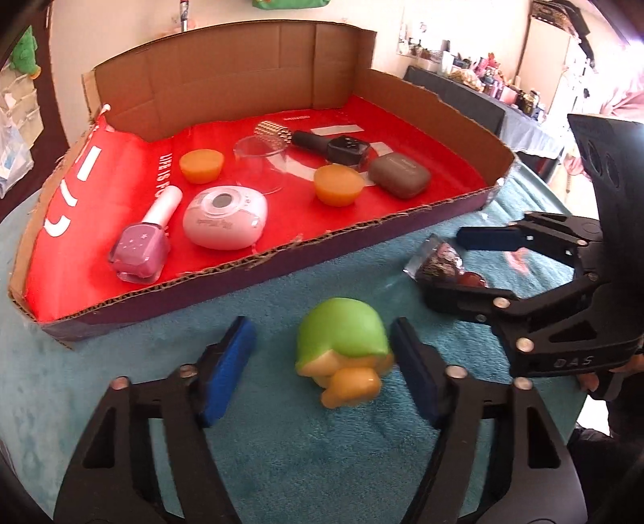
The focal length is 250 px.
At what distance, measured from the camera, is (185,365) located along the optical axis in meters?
0.08

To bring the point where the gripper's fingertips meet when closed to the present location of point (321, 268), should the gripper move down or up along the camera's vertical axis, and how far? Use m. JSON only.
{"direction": "up", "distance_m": 0.028}

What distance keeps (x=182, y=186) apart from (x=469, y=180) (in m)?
0.26

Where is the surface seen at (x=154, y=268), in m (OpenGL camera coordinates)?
(-0.098, -0.007, -0.123)

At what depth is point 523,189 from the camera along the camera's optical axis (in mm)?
261

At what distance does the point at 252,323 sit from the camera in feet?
0.39

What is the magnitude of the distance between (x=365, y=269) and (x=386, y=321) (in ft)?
0.12

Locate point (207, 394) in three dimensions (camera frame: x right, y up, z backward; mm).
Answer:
(-36, -44, -65)

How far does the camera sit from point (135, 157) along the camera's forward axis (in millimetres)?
203

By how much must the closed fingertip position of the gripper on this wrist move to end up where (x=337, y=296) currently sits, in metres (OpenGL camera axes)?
(0.010, 0.013, -0.007)

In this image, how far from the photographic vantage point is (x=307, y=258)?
0.13 meters

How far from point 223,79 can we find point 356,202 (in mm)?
233

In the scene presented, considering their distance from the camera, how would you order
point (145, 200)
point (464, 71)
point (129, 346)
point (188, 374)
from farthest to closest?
1. point (464, 71)
2. point (145, 200)
3. point (129, 346)
4. point (188, 374)

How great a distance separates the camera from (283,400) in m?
0.10

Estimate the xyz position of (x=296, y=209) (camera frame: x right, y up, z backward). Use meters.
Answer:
(-0.017, 0.034, -0.174)

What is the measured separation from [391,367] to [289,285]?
7.1 cm

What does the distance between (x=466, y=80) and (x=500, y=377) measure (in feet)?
4.78

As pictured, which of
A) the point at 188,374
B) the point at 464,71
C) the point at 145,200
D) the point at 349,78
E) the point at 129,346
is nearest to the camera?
the point at 188,374

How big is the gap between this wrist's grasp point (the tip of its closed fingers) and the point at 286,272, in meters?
0.03

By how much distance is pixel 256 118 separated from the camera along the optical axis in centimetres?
28.3

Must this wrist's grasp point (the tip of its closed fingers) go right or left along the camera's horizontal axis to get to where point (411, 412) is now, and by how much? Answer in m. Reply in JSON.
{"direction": "right", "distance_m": 0.045}

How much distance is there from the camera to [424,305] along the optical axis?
0.451ft

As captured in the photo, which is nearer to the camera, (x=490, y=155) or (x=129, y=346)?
(x=129, y=346)

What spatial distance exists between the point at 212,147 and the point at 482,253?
273 mm

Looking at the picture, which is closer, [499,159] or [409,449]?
[409,449]

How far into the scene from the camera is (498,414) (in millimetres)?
54
